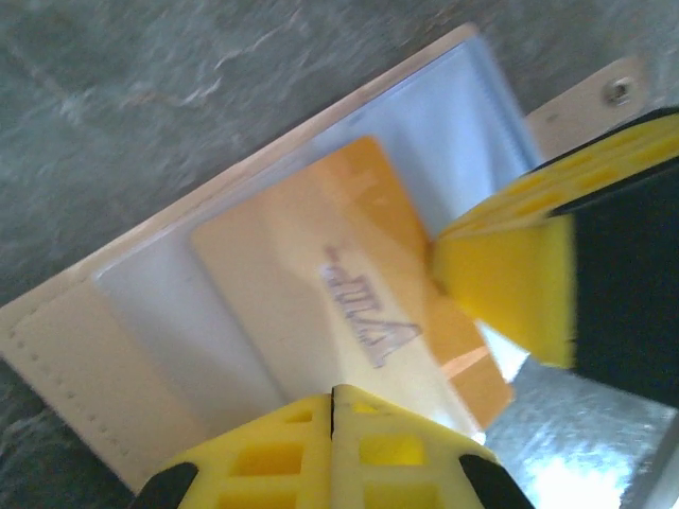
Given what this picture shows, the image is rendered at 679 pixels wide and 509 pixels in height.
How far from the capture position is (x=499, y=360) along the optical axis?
135 millimetres

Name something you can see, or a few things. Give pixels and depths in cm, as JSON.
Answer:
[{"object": "gold-yellow card", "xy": [350, 255], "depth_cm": 10.6}]

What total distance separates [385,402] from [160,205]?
63mm

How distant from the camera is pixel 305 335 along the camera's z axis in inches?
3.89

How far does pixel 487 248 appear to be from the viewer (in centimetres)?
9.4

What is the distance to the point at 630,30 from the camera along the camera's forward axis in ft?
0.74

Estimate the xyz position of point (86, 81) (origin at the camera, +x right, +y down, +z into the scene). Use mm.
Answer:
(-51, -36, 85)

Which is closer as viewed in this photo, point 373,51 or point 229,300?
point 229,300

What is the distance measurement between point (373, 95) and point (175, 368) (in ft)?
0.30

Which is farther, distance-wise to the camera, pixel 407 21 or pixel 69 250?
pixel 407 21

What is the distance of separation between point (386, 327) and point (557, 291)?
0.04 meters

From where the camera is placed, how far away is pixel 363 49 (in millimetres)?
125

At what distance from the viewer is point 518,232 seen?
3.31 inches

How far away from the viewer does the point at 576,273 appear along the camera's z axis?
79 mm

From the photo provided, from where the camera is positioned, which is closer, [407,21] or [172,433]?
[172,433]

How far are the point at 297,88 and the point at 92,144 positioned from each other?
0.05m

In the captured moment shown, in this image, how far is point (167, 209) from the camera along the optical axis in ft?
0.30

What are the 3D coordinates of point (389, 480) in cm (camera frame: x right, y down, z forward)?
(0.8, 3.2, 5.8)
